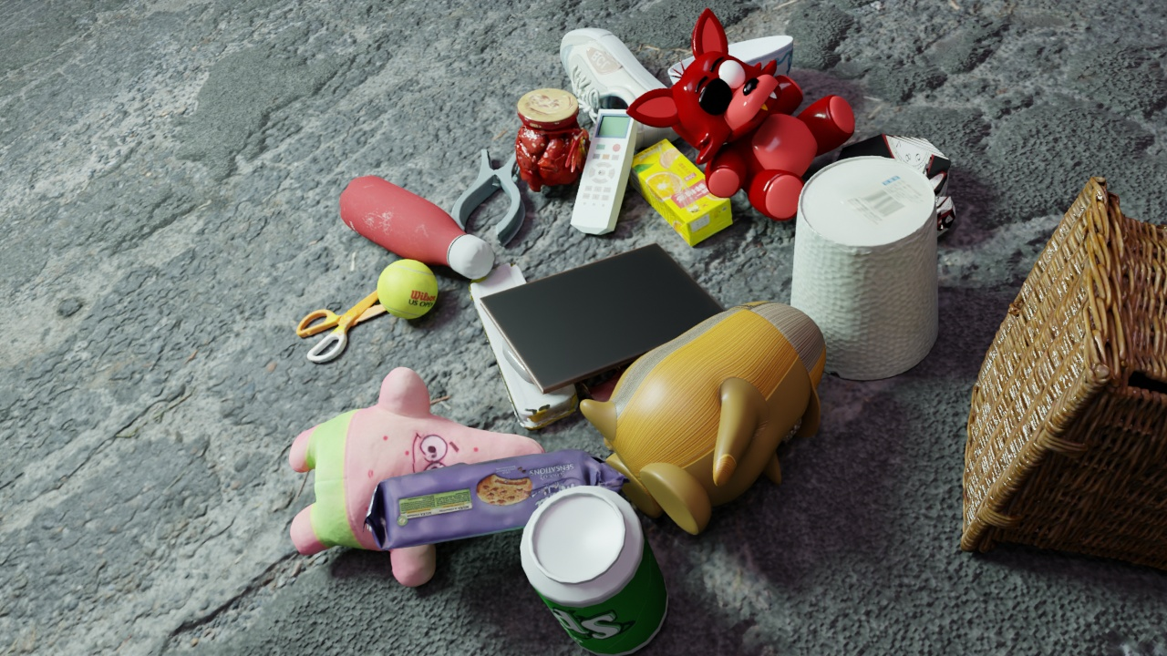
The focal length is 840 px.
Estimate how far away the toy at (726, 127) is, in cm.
86.1
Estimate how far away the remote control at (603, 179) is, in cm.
94.8
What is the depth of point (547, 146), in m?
0.924
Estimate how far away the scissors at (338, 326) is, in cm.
94.6
